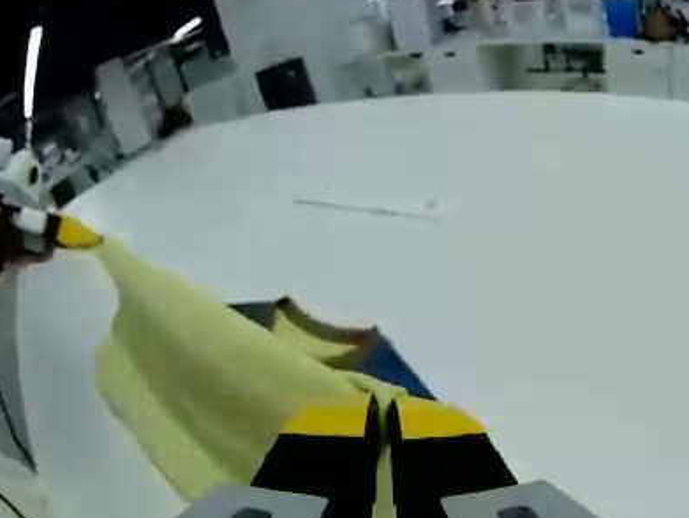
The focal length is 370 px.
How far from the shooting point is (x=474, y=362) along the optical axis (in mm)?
272

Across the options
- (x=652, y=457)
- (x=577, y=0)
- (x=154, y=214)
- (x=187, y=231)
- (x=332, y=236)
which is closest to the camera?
(x=652, y=457)

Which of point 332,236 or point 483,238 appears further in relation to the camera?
point 332,236

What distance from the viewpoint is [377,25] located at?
2346 millimetres

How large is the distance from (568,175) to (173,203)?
0.850 metres

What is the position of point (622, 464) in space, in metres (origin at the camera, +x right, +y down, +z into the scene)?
(0.168, 0.135, 0.160)

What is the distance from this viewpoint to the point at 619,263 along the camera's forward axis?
0.290 metres

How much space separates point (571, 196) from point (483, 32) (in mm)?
2459

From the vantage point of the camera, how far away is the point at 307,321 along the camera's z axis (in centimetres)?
36.7

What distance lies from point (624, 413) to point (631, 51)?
2088 mm

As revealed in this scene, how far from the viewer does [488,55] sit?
2.026 meters

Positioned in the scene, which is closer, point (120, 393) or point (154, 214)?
point (120, 393)

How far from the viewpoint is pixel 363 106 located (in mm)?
1069

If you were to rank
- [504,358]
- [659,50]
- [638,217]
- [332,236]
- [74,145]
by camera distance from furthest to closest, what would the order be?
[74,145] > [659,50] > [332,236] > [638,217] > [504,358]

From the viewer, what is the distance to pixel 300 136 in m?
0.982

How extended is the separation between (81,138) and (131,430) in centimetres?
656.6

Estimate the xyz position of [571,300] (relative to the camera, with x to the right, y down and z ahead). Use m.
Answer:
(0.197, 0.039, 0.282)

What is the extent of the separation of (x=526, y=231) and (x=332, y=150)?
1.712ft

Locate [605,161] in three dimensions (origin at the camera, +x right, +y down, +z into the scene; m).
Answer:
(0.382, -0.141, 0.440)

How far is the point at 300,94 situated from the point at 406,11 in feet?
3.514

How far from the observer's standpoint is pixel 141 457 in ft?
0.914

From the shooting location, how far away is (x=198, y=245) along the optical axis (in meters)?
0.606

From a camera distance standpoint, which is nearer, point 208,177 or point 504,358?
point 504,358
